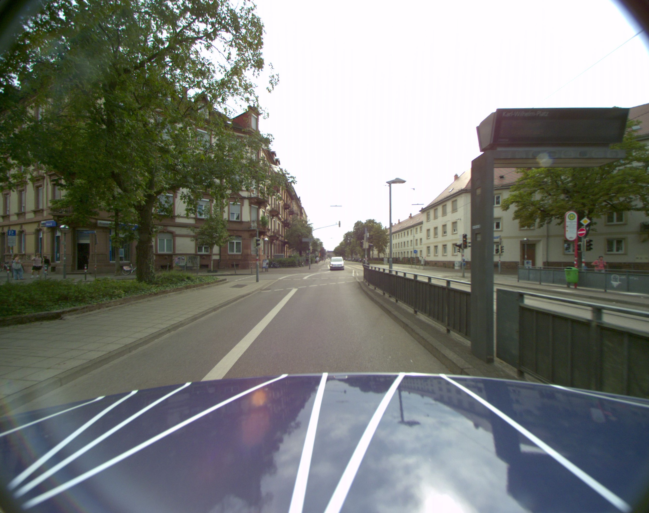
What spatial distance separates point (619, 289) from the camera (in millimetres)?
9127

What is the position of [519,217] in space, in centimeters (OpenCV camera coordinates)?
(1992, -428, 2341)

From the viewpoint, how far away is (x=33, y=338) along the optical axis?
4462 mm

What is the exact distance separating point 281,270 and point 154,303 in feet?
61.2

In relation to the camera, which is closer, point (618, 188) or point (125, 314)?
point (125, 314)

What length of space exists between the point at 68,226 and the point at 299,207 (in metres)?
53.9

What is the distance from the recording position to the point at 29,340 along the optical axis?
438 centimetres

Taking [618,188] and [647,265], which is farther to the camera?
[647,265]

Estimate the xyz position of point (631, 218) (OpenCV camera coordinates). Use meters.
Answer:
(30.50, -4.02, 22.72)

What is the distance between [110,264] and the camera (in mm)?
18950

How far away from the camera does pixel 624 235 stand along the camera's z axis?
23.0 metres

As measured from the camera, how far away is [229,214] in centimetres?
2528

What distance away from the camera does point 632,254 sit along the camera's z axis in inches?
894

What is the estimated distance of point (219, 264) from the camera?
24777 mm

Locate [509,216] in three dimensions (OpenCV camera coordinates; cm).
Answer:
(2242, -518, 2775)

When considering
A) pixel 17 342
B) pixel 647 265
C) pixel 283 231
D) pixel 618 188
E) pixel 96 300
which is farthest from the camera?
pixel 283 231

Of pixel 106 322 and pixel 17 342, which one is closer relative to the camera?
pixel 17 342

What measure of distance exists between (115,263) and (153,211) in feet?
46.2

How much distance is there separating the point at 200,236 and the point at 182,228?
4127 mm

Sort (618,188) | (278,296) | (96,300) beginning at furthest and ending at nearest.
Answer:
(618,188), (278,296), (96,300)

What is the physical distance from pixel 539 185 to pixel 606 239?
935cm

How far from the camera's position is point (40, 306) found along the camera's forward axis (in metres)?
5.10

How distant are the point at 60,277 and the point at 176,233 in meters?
8.45
